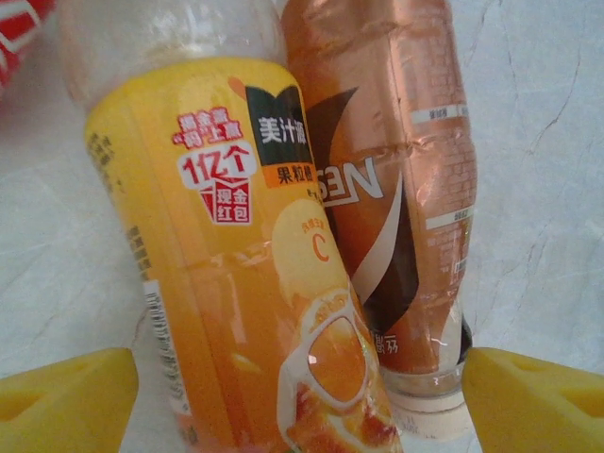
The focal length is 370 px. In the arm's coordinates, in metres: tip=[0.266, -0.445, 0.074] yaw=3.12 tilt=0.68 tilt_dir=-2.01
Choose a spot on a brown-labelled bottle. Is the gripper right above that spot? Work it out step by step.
Brown-labelled bottle: at (395, 179)
Spot straight below the gripper: (299, 367)
Gap right in the image ≈ 0.029 m
Gap up in the image ≈ 0.051 m
Image right, in the arm's axes = (cos(yaw), sin(yaw)) = (cos(3.12), sin(3.12)) = (-1.000, 0.022)
Image up, in the arm's axes = (-sin(yaw), cos(yaw)) = (-0.022, -1.000)
Move = gap right * image right + gap up * image up = 0.029 * (-1.000, 0.022) + 0.051 * (-0.022, -1.000) = (-0.030, -0.050) m
New position = tip + move = (0.266, -0.445) + (-0.030, -0.050) = (0.236, -0.495) m
Length of the move = sqrt((-0.030)^2 + (-0.050)^2) = 0.058 m
Lined up (within 0.02 m)? 0.058 >= 0.02, so no
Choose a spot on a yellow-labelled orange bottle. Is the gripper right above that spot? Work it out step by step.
Yellow-labelled orange bottle: at (235, 254)
Spot straight below the gripper: (299, 367)
Gap right in the image ≈ -0.019 m
Gap up in the image ≈ 0.028 m
Image right, in the arm's axes = (cos(yaw), sin(yaw)) = (cos(3.12), sin(3.12)) = (-1.000, 0.022)
Image up, in the arm's axes = (-sin(yaw), cos(yaw)) = (-0.022, -1.000)
Move = gap right * image right + gap up * image up = -0.019 * (-1.000, 0.022) + 0.028 * (-0.022, -1.000) = (0.018, -0.028) m
New position = tip + move = (0.266, -0.445) + (0.018, -0.028) = (0.284, -0.473) m
Length of the move = sqrt(0.018^2 + (-0.028)^2) = 0.033 m
Lined up (within 0.02 m)? 0.033 >= 0.02, so no
